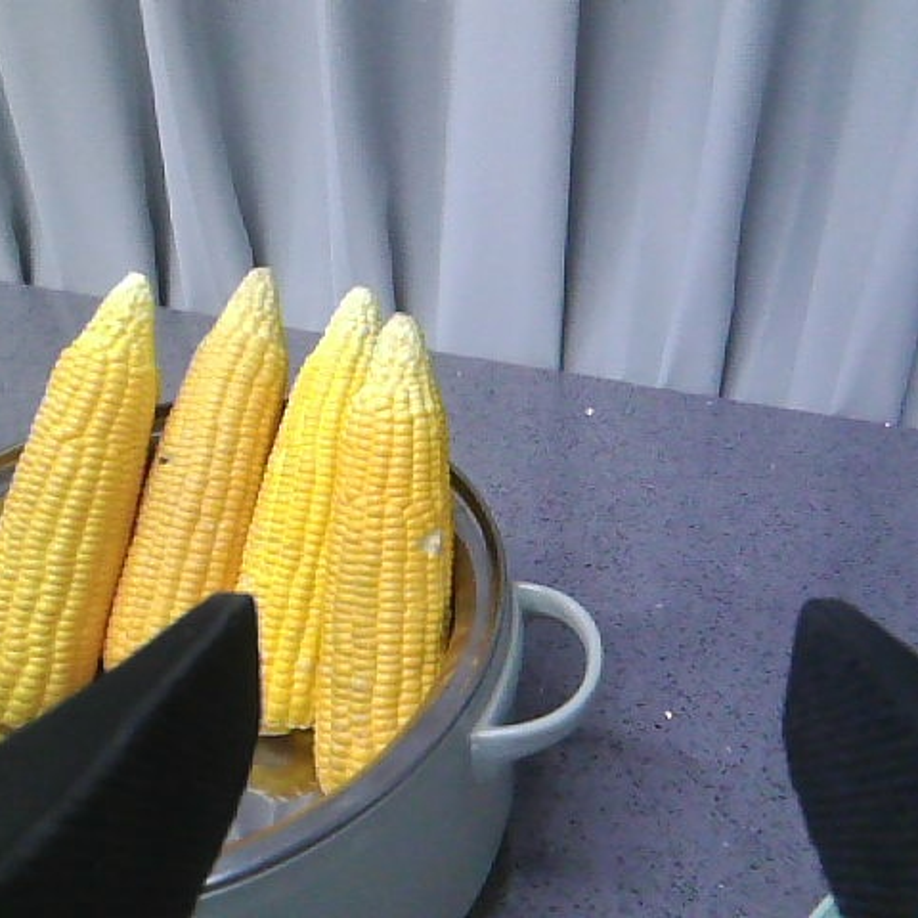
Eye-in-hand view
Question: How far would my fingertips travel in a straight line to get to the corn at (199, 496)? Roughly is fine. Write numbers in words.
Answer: Two hundred ninety-six millimetres

